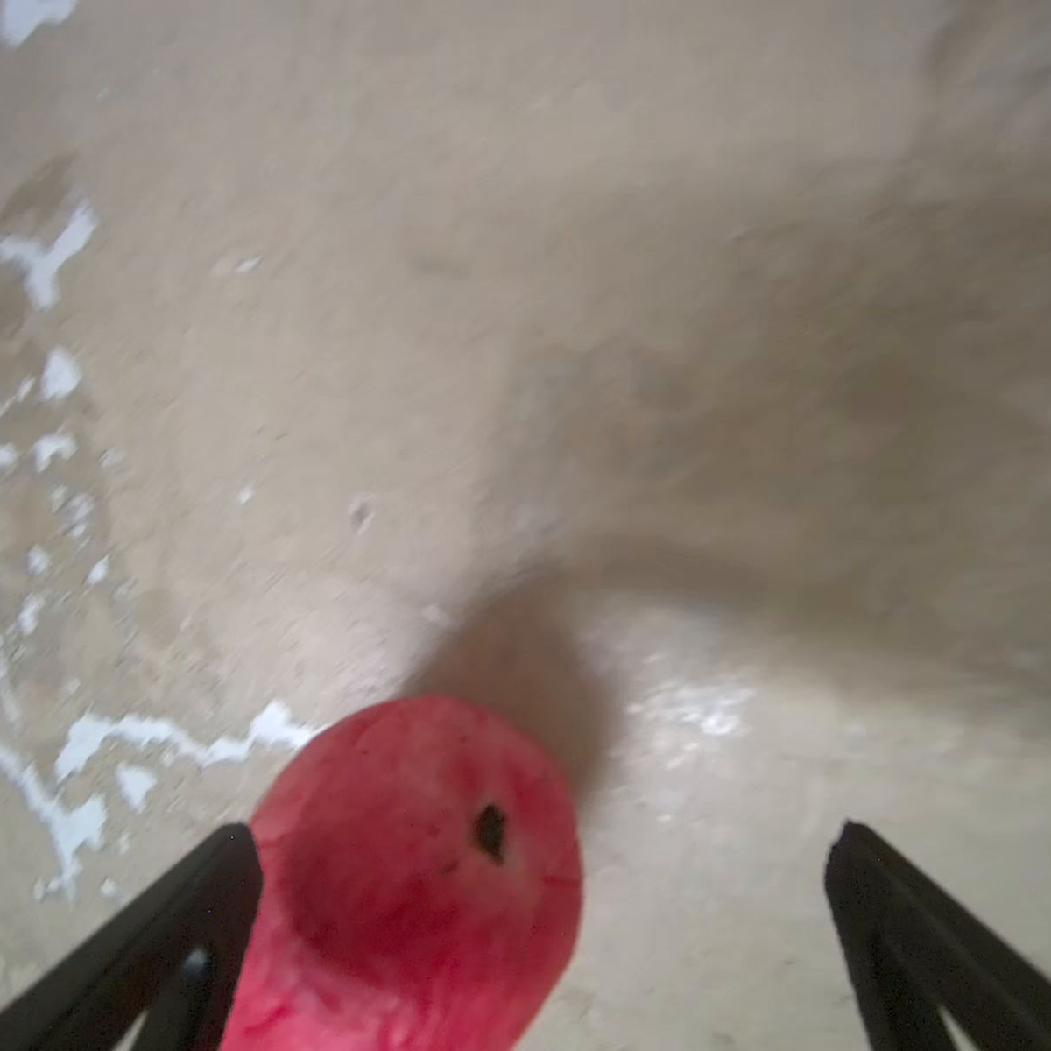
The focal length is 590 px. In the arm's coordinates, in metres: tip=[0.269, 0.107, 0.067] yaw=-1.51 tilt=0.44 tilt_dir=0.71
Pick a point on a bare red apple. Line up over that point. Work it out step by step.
Bare red apple: pixel (412, 826)
Where the gripper would land: (606, 709)
Error right in the image ≈ -0.026 m
Error up in the image ≈ -0.003 m
Image right, in the arm's axes = (cos(yaw), sin(yaw)) = (cos(-1.51), sin(-1.51)) = (0.061, -0.998)
Image up, in the arm's axes = (-sin(yaw), cos(yaw)) = (0.998, 0.061)
Move = error right × image right + error up × image up = -0.026 × (0.061, -0.998) + (-0.003) × (0.998, 0.061) = (-0.005, 0.026) m
Goal = tip + move = (0.269, 0.107) + (-0.005, 0.026) = (0.264, 0.133) m
Length of the move = √((-0.005)² + 0.026²) = 0.026 m
Lined up before the move (within 0.02 m)? 0.026 ≥ 0.02, so no
